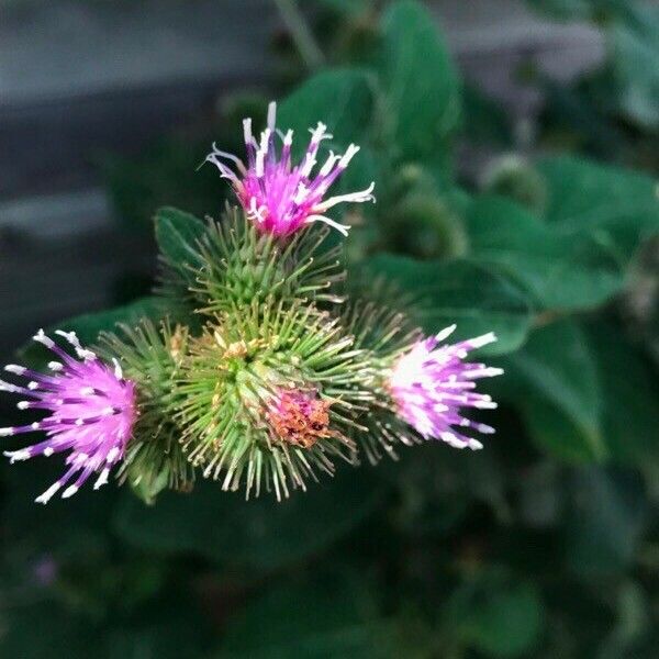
### Would the dried flower head at (270, 397) make it through a 1.1 cm-wide passage?
no

### Along the viewing direction, how far away is the pink florets at (286, 181), in centimeters?
16.5

### How far does the dried flower head at (270, 397) sit from the pink florets at (286, 181), in centimeters?
2.5

### What size is the pink florets at (286, 181) along its longest edge, in centimeters?
1.9

